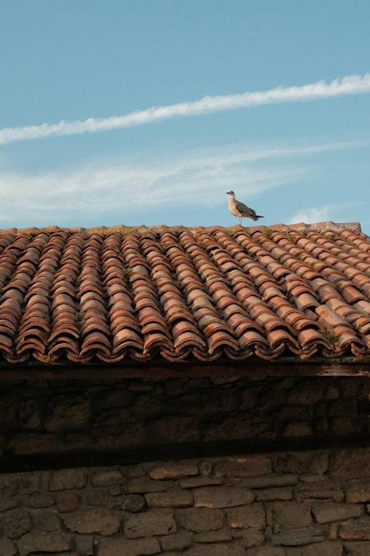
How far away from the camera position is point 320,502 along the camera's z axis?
5873mm

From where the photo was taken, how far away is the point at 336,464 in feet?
19.4

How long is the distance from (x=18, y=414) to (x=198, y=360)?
4.37ft

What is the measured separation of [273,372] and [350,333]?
517 mm

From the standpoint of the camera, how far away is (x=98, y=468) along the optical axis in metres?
5.76

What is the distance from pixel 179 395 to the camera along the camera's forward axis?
588cm

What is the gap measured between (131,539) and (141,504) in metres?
0.22

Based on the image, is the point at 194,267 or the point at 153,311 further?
the point at 194,267

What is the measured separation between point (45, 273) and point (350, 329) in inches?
103

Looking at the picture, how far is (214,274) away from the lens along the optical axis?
6.89 m

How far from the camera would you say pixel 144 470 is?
19.0ft

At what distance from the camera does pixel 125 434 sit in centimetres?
579

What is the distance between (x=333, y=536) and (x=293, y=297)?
61.7 inches

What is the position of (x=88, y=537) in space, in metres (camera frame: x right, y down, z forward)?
(-0.59, 1.59, 5.73)

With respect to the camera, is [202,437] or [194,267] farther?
[194,267]

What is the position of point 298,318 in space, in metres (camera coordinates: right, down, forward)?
(0.69, 0.25, 5.55)

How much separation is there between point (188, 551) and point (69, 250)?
10.2 ft

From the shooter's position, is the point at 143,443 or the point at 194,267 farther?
the point at 194,267

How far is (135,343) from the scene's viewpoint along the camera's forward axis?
16.9 feet

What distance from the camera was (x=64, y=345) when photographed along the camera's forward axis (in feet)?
16.7

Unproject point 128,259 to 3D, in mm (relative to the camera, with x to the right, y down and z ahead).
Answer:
(-472, -160, 7606)
